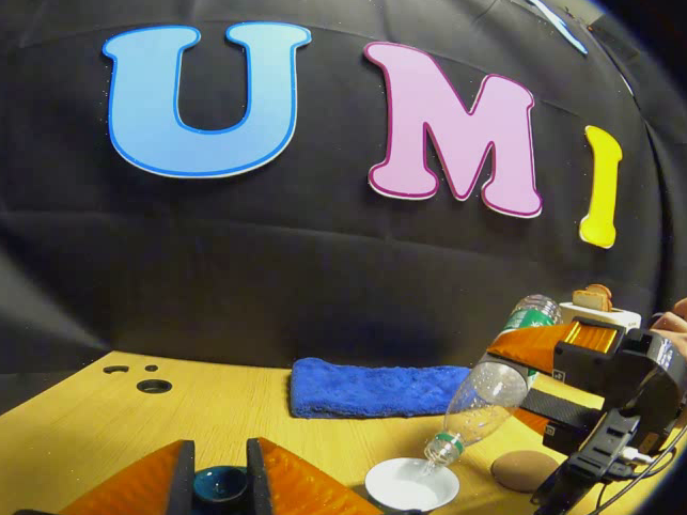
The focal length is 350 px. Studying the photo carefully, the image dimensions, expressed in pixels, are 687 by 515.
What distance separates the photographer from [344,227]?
19.82 inches

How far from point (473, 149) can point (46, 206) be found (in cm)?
71.4

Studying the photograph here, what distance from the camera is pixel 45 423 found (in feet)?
0.721

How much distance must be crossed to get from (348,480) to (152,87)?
61.2cm

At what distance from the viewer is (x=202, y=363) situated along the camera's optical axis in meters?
0.536

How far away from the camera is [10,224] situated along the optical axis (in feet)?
1.172

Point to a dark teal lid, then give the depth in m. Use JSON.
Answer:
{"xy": [220, 484], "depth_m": 0.100}

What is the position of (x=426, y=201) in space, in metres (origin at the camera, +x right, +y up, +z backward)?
(0.137, 0.098, -0.523)

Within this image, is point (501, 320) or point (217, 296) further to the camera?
point (501, 320)

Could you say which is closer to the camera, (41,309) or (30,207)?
(30,207)

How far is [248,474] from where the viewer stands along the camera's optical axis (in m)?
0.104

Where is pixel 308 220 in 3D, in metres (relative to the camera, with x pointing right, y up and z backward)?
(-0.050, 0.060, -0.490)

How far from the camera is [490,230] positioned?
0.556m

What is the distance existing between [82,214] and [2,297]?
24.9 centimetres

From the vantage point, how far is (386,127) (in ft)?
1.617

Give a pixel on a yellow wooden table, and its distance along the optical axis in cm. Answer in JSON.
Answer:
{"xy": [42, 450], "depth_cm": 17.5}

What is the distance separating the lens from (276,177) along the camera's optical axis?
0.466 metres

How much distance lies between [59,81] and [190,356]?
605 millimetres

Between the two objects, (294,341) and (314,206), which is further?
(294,341)
